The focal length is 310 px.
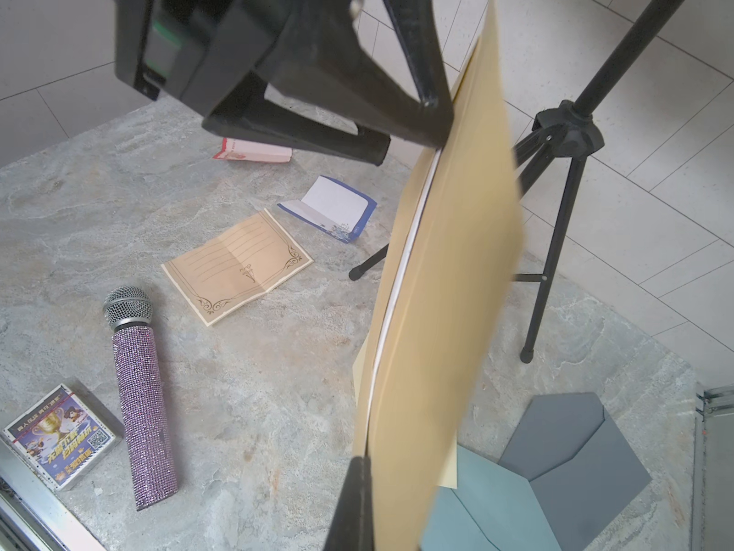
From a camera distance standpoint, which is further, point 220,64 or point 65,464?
point 65,464

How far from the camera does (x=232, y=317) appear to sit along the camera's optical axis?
440mm

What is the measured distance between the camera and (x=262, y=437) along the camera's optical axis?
37.2 centimetres

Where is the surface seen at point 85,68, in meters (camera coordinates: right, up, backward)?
(-0.481, 0.329, -0.545)

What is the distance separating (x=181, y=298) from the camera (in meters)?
0.438

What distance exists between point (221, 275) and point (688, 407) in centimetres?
81.7

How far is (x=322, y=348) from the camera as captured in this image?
17.51 inches

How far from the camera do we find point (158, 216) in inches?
19.51

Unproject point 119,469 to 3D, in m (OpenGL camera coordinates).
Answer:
(-0.272, -0.199, -0.328)

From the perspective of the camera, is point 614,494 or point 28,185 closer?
point 614,494

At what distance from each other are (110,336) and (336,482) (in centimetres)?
33.5

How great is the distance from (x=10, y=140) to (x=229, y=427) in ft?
1.891

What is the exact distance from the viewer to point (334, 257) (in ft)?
1.729

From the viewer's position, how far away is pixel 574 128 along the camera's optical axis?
299mm

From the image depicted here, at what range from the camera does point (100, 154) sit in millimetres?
533

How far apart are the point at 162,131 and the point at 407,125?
2.126 feet

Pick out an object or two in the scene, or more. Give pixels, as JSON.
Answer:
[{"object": "upright kraft-brown envelope", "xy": [456, 286]}]

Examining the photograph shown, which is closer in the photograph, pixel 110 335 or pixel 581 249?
pixel 110 335
